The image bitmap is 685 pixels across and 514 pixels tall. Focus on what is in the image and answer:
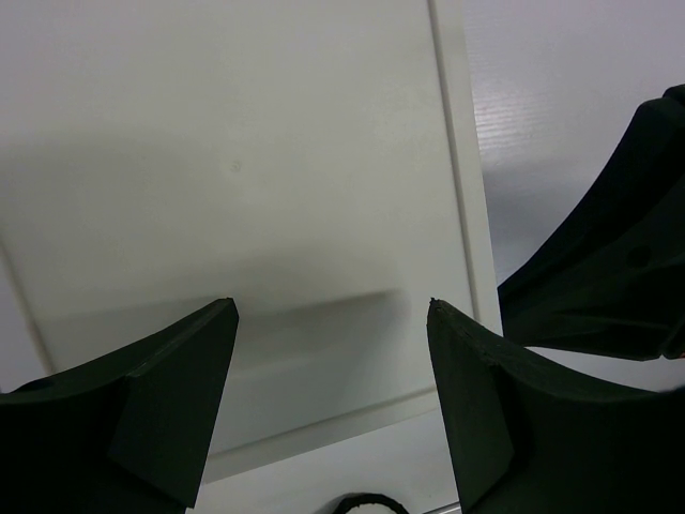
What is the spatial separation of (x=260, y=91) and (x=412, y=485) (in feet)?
1.196

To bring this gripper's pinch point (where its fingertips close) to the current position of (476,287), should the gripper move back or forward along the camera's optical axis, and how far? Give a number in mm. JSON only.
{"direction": "forward", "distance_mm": 21}

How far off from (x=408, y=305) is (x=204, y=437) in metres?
0.086

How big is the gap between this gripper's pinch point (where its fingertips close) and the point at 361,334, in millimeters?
23

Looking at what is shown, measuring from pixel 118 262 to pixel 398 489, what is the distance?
1.105ft

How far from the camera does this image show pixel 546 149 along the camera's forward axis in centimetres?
33.8

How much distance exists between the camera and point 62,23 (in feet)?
0.405

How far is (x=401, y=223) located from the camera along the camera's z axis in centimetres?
16.0

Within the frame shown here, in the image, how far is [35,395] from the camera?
66mm

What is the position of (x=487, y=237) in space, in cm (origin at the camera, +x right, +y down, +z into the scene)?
(5.6, -0.8, 16.7)

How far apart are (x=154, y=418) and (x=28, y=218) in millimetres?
86

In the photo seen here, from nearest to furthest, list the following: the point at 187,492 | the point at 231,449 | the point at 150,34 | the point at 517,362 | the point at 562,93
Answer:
the point at 517,362 < the point at 187,492 < the point at 150,34 < the point at 231,449 < the point at 562,93

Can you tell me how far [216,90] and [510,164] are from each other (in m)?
0.264

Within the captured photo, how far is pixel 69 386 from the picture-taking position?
74 mm

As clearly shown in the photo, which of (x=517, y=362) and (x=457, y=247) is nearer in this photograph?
(x=517, y=362)

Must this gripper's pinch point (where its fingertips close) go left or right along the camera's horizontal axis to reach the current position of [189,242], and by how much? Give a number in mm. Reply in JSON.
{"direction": "left", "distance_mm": 47}

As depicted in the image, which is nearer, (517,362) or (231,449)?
(517,362)

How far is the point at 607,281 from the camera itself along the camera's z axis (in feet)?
0.545

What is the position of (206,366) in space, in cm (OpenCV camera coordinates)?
(-4.1, 3.2, 12.2)

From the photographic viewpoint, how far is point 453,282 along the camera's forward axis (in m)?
0.168

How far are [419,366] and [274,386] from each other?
0.193 feet

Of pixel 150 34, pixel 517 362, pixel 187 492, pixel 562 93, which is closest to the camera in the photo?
pixel 517 362

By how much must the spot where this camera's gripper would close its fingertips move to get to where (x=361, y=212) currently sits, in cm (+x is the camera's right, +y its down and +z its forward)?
(1.2, -3.5, 0.6)

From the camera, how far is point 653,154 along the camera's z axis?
0.153 meters

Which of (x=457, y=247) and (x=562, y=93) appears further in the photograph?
(x=562, y=93)

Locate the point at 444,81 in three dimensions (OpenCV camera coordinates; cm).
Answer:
(3.6, -6.4, 15.1)

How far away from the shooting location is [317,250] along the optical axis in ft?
0.507
